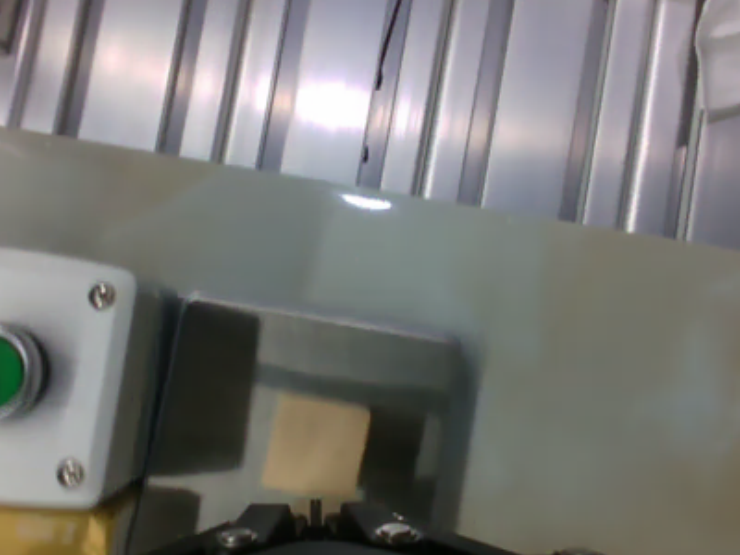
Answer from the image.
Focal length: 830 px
Query: Distance of the surface at (63, 304) from the lens in inches? Number only.
Result: 9.4
Query: Estimate depth: the surface at (546, 391). I need it in inches. Number only.
Result: 12.6
Query: Along the viewing direction, how far away is the surface at (89, 243) in inches? Number only.
Result: 12.4
Query: Is the surface at (139, 63) or is the surface at (111, 306) the farther one from the camera?
Result: surface at (139, 63)
Query: Find the distance between the surface at (461, 511) and the camera. I need it in inches. Number only.
Result: 12.3
Query: In this picture, how far from the camera is the surface at (657, 21) in inches? Number only.
Result: 13.5
